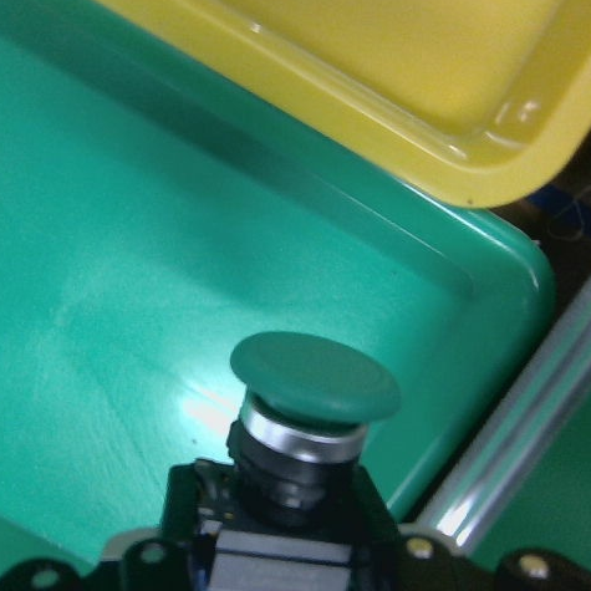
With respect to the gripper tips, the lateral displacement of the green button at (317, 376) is 0.4 inches right.
